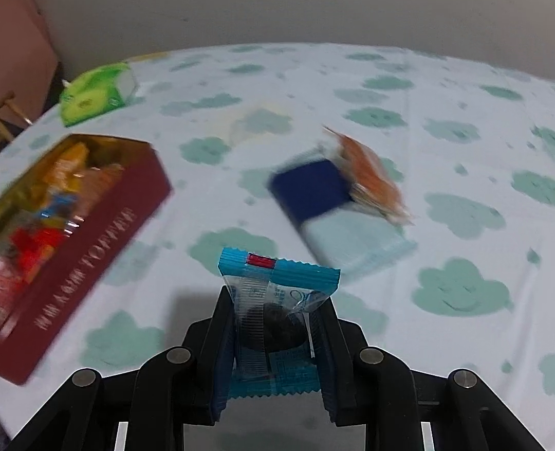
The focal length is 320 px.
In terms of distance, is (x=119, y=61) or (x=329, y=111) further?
(x=119, y=61)

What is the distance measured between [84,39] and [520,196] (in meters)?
2.343

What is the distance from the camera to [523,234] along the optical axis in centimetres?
19.4

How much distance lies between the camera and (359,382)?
7.4 cm

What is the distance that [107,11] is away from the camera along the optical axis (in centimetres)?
133.0

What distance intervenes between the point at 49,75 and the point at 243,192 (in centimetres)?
240.9

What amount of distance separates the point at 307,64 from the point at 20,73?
224.3cm

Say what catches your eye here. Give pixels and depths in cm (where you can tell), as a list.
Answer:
- blue-edged clear cookie packet (277, 292)
- orange snack (366, 173): 21.2 cm

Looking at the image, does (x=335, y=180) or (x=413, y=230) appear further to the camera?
(x=335, y=180)

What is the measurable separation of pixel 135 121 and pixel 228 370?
0.428m

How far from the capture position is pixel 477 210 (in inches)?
8.60

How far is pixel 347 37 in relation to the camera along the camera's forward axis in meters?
1.054

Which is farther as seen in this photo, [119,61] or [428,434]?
[119,61]

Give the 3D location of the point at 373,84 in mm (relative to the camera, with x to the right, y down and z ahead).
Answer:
(132, -190, 384)

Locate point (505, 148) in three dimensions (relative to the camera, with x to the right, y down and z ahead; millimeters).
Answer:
(242, -78, 263)

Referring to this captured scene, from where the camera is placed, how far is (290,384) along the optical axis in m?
0.103

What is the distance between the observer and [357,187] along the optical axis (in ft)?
0.671

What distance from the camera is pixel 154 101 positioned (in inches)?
17.85
